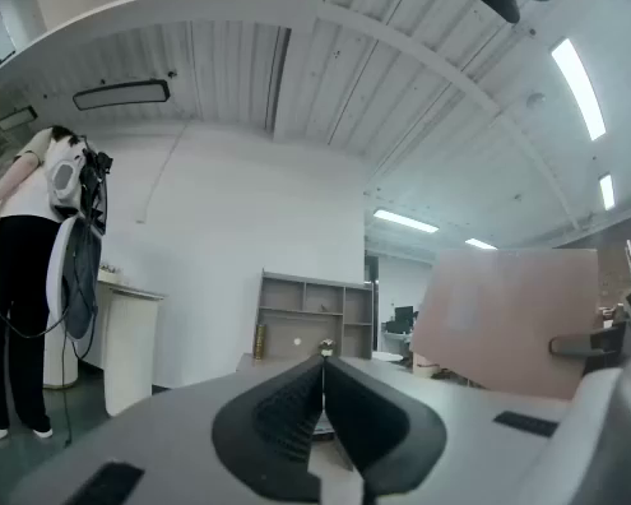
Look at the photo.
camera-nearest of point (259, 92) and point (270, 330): point (270, 330)
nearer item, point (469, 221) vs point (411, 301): point (469, 221)
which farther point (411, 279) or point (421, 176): point (411, 279)
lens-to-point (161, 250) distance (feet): 4
